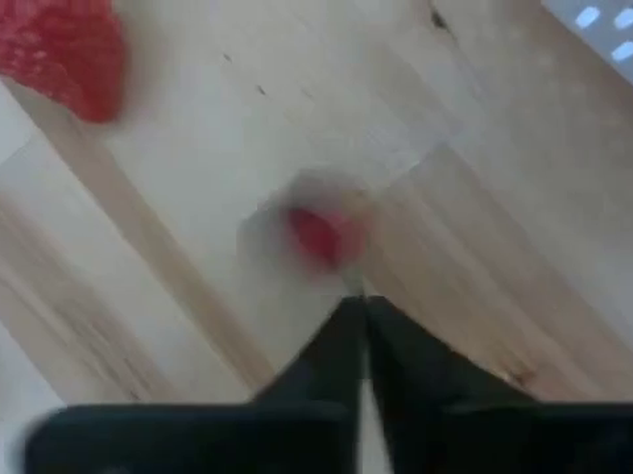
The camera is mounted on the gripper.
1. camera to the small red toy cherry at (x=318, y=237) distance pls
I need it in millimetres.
The small red toy cherry at (x=318, y=237) sits about 109 millimetres away.
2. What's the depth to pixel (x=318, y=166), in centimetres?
I'd say 11.0 centimetres.
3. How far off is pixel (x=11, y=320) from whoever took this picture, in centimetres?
About 11.7 centimetres from the camera.
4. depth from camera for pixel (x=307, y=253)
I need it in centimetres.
Estimated at 11.0 centimetres.
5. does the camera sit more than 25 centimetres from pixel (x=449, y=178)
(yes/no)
no
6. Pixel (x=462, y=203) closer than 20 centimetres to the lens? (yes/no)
yes
